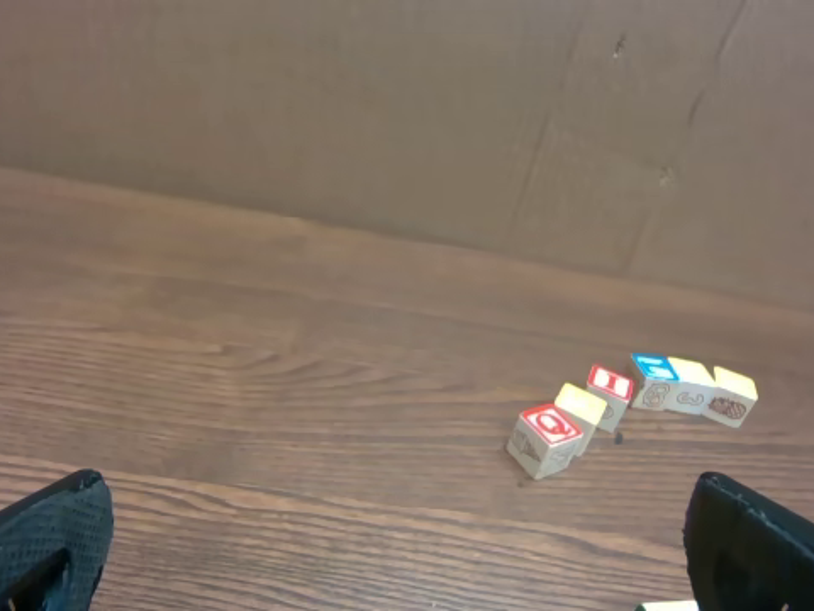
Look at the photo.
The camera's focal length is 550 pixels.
> Estimate the red-faced cube at (545, 440)'s real width, not how big it looks in the image.
Options: 2.1 cm | 4.0 cm
4.0 cm
> Depth estimate for the red-faced cube at (545, 440), please.
Options: 11.9 cm | 32.2 cm | 53.1 cm | 19.5 cm
32.2 cm
